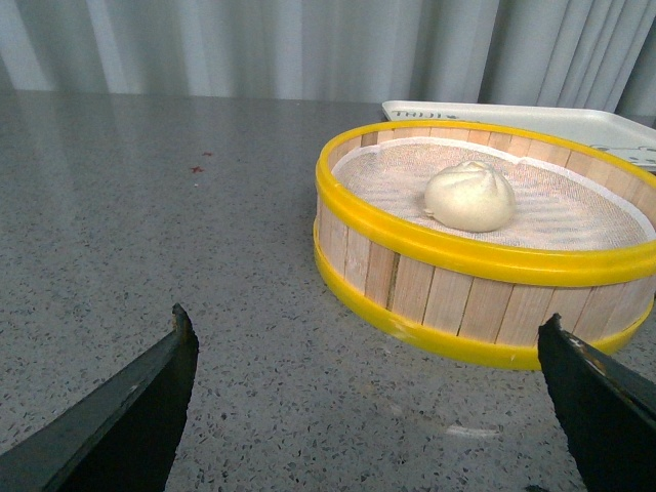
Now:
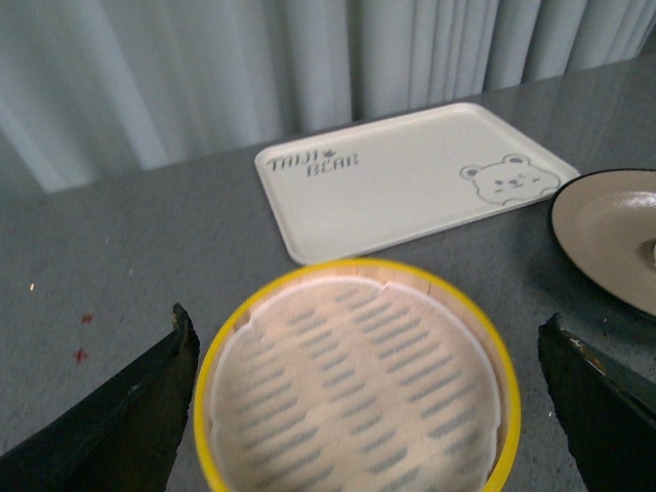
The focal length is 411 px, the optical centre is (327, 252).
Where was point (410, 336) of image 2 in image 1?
[538, 200]
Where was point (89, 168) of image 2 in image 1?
[232, 84]
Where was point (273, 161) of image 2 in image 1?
[397, 111]
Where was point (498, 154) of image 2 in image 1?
[633, 145]
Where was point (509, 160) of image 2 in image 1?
[646, 149]
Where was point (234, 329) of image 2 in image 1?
[361, 142]
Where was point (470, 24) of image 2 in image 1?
[622, 31]
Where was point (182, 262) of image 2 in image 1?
[302, 143]
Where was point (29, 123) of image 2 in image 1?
[203, 24]
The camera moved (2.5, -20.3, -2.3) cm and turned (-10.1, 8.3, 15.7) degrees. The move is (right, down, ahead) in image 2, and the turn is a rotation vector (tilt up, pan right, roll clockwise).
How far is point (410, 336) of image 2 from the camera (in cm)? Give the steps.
In image 1: (538, 200)
Lens distortion: small
Corrected for the turn = (538, 200) rotated by (10.1, -8.3, -15.7) degrees = (445, 82)
Disparity in y = 82 - 336 = -254 px
Pixels from centre = 82 - 252 = -170 px
Depth = (focal length · move down - pixels from centre · move ahead) / disparity = (411 · (-20.3) - (-170) · (-2.3)) / (-254) = (-8343.3 - 391) / (-254) = -8734.3 / (-254) = 34.4 cm
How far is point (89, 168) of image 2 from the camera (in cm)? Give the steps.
In image 1: (232, 84)
Lens distortion: small
Corrected for the turn = (232, 84) rotated by (10.1, -8.3, -15.7) degrees = (95, 27)
Disparity in y = 27 - 168 = -141 px
Pixels from centre = 27 - 252 = -225 px
Depth = (focal length · move down - pixels from centre · move ahead) / disparity = (411 · (-20.3) - (-225) · (-2.3)) / (-141) = (-8343.3 - 517.5) / (-141) = -8860.8 / (-141) = 62.8 cm
